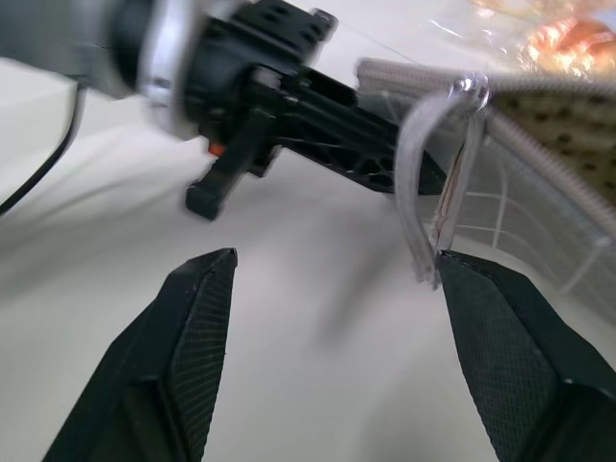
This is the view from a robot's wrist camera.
Operator: What's the depth to the spot at (190, 264) in centimeters? Round it.
Robot: 8
Operator: In the actual world, the spot at (522, 397) is how far from the spot at (190, 264) in centimeters? Round it.
Robot: 7
Operator: how much deeper in the frame is the spot at (460, 315) than the spot at (522, 397)
I need it in centimeters. Round it.
Robot: 2
Operator: What's the depth to the spot at (473, 371) in centimeters? Round it.
Robot: 8
Operator: Tell me how far it is between the spot at (432, 34) and the spot at (313, 90). I need it in centimeters. Round it.
Robot: 34
Operator: At what distance from the camera does the spot at (313, 90) appear in centimeters? Round it.
Robot: 15
Operator: Work out how far the spot at (43, 199) is from the camera's viewpoint. I need it in centimeters. Round it.
Robot: 23
